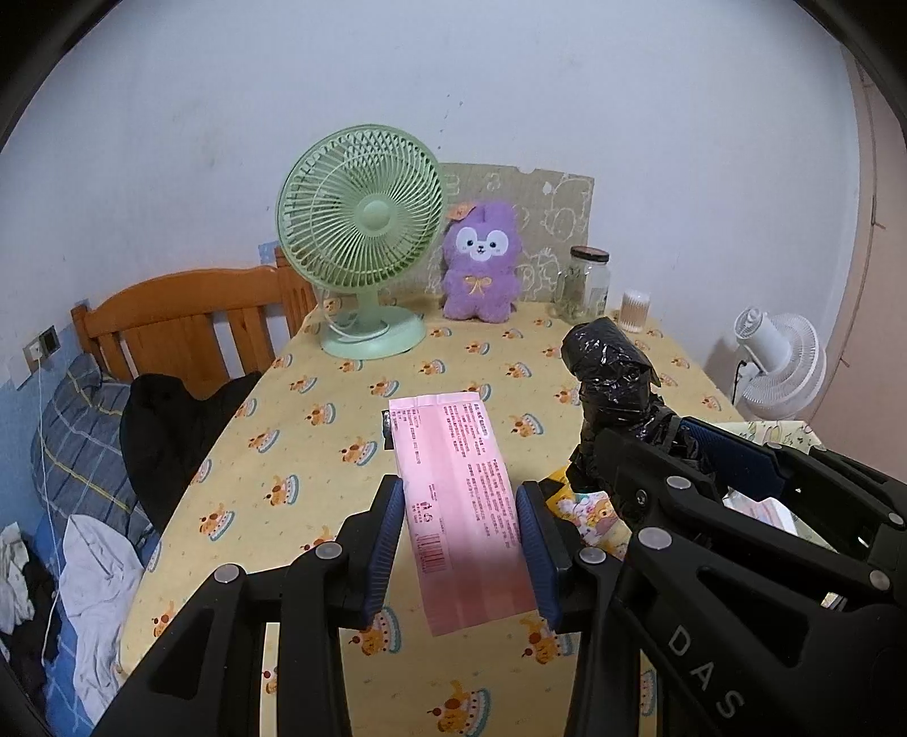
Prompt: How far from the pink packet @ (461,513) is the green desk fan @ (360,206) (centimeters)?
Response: 35.9 cm

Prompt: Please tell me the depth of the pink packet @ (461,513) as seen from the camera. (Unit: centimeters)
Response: 11.4 cm

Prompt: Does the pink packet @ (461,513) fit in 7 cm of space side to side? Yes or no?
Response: Yes

